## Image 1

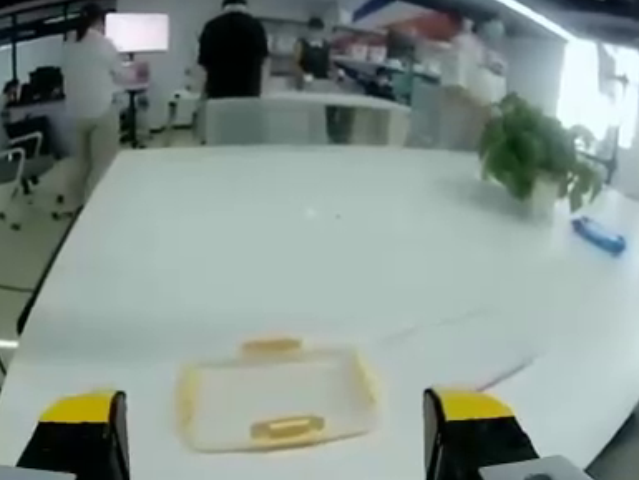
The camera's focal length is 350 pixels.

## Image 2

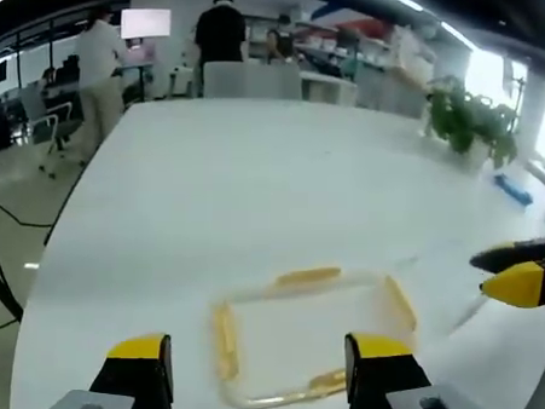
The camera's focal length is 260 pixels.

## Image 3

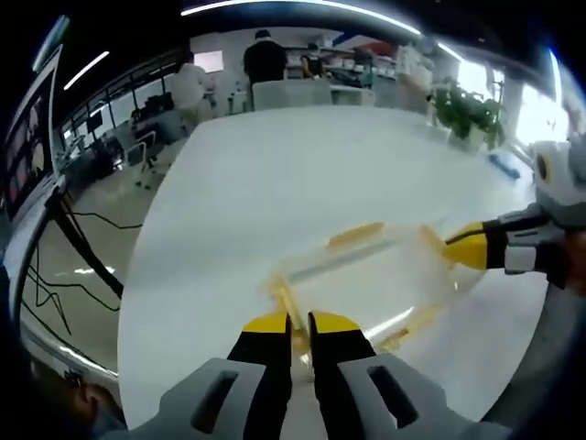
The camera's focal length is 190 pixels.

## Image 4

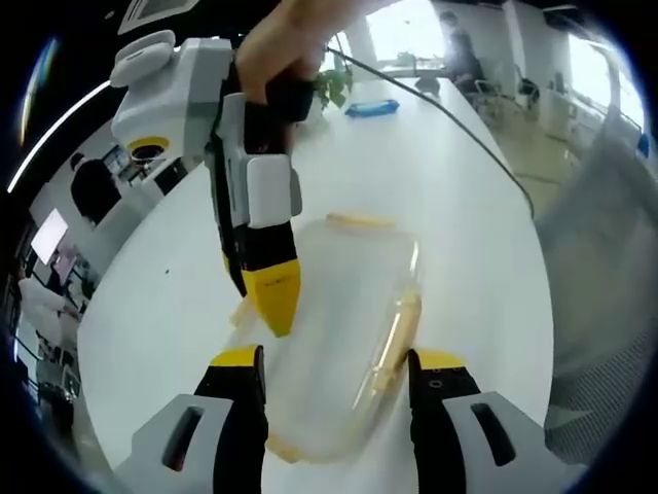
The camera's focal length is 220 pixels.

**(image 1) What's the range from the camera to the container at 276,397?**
The camera is separated from the container at 276,397 by 316 mm.

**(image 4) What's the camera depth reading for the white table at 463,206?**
The camera's distance to the white table at 463,206 comes out to 256 mm.

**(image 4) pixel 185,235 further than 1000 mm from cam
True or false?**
False.

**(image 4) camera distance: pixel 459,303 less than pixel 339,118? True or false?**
True.

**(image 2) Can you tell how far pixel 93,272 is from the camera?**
The range from the camera to pixel 93,272 is 227 mm.

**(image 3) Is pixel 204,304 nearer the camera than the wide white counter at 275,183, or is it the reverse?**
Comparing pixel 204,304 and the wide white counter at 275,183, the smaller distance from the camera belongs to pixel 204,304.

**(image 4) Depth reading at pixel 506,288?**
Pixel 506,288 is at a depth of 169 mm.

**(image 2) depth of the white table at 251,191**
Seen from the camera, the white table at 251,191 lies at a depth of 395 mm.

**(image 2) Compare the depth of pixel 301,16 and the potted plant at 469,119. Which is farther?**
Of the pair pixel 301,16 and the potted plant at 469,119, the one farther out is pixel 301,16.

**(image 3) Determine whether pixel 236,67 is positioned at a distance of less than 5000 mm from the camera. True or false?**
True.

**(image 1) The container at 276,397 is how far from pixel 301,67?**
The estimated distance from the container at 276,397 to pixel 301,67 is 3367 mm.

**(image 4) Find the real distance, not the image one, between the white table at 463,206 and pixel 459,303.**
The real-world distance between the white table at 463,206 and pixel 459,303 is approximately 143 mm.

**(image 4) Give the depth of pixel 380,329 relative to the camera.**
The camera's distance to pixel 380,329 comes out to 189 mm.

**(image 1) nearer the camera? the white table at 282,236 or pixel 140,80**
Looking at the white table at 282,236 and pixel 140,80, what sits nearer the lens is the white table at 282,236.

